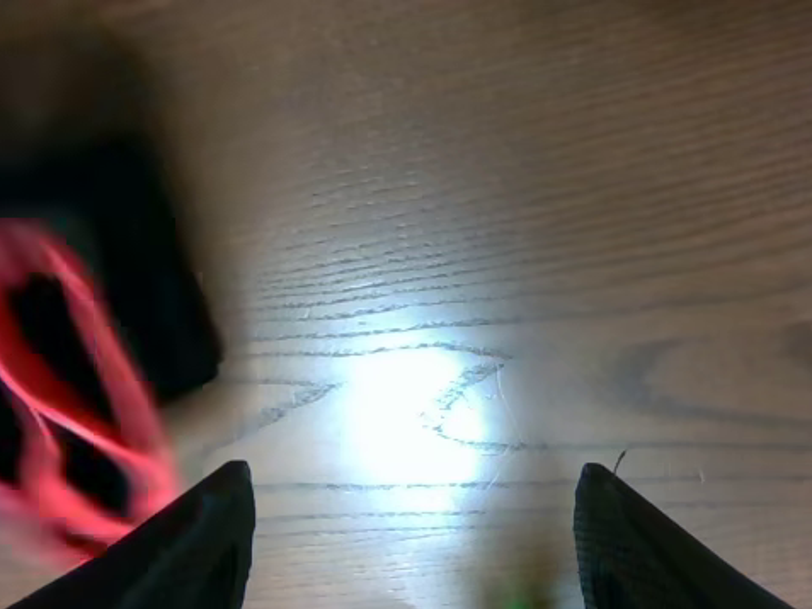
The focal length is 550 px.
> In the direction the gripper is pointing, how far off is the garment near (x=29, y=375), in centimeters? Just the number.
13.7
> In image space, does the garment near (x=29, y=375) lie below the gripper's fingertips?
no
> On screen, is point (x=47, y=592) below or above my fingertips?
below
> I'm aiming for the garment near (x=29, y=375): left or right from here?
left
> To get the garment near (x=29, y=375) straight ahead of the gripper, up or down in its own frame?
down
